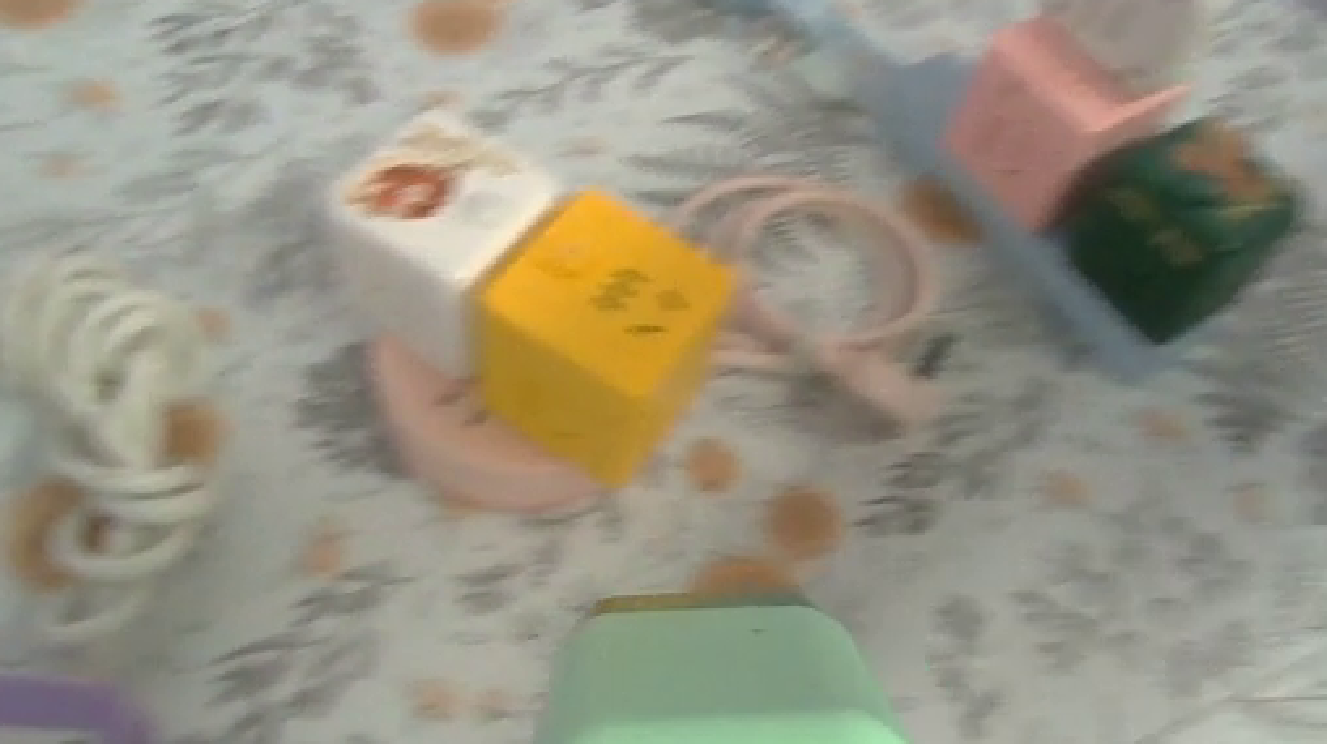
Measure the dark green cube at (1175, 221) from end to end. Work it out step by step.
Actual size ~ 7.5 cm
Opposite edges: (1102, 294), (1250, 147)
Size in the image = sqrt((1250 - 1102)**2 + (294 - 147)**2) = 209 px
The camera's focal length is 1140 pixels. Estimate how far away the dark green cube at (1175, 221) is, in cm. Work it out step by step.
Depth = focal length * actual size / size in the image = 1140 * 7.5 / 209 = 40.9 cm
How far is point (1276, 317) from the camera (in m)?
0.499
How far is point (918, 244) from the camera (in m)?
0.470
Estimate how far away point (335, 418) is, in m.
0.402
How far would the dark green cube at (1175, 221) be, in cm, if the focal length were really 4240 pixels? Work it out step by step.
Depth = focal length * actual size / size in the image = 4240 * 7.5 / 209 = 152.2 cm
